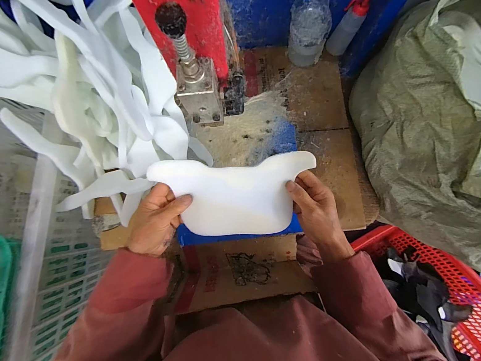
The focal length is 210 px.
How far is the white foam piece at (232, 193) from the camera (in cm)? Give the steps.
Edge pixels: (146, 175), (317, 164)
True size ~ 28.4 cm
Apparent size = sqrt((317 - 146)**2 + (175 - 164)**2) = 171 px
Depth = focal length * true size / apparent size = 210 * 28.4 / 171 = 34.9 cm
